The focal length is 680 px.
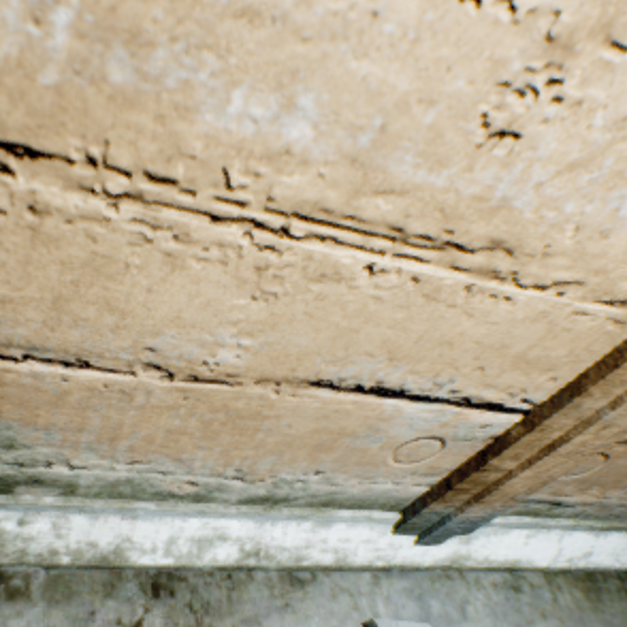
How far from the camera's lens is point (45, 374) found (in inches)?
40.4

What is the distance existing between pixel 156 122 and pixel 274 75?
133 millimetres

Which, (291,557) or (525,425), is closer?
(525,425)

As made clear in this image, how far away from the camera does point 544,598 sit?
2064 millimetres

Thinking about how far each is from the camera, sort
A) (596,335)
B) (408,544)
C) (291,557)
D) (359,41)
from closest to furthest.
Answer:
(359,41)
(596,335)
(291,557)
(408,544)

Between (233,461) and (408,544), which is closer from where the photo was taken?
(233,461)

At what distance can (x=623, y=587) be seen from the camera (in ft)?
7.45

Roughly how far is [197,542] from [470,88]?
110cm

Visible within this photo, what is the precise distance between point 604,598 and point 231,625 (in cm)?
130

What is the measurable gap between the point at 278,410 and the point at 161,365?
0.28m

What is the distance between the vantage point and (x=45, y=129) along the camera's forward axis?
74 cm

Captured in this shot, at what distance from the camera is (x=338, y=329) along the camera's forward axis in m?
1.13

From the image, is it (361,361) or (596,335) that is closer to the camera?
(361,361)

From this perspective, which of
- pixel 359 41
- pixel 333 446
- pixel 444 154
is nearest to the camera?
pixel 359 41

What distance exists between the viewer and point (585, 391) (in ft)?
4.62

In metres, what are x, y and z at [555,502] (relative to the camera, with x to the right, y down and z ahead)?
(0.65, 0.54, 1.96)

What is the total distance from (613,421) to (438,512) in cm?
47

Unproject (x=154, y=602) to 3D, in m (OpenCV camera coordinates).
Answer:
(-0.36, 0.66, 1.44)

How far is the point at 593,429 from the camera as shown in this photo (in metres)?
1.50

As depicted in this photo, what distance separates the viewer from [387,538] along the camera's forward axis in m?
1.78

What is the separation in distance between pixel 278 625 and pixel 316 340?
2.71 ft

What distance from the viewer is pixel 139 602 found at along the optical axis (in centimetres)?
142

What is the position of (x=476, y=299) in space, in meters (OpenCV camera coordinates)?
(0.25, -0.01, 1.16)
